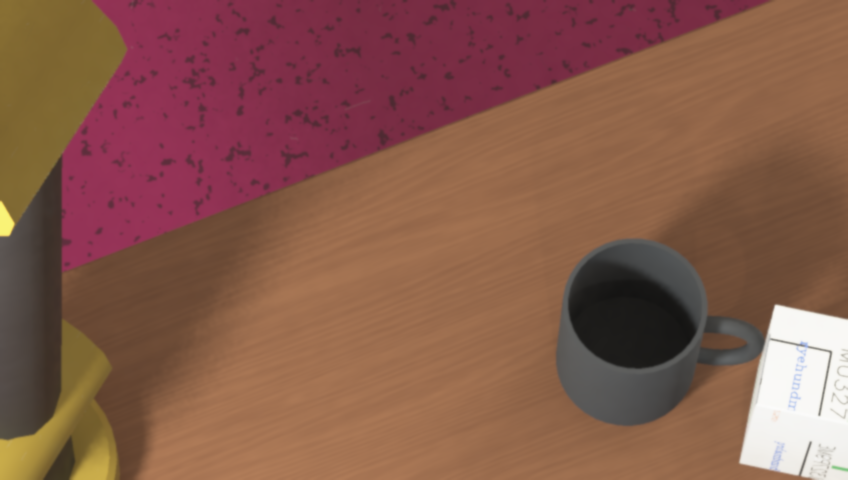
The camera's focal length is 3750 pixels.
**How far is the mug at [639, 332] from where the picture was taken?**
7.3 feet

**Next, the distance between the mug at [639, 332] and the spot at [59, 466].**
1.2 feet

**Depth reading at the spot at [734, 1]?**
10.6 feet

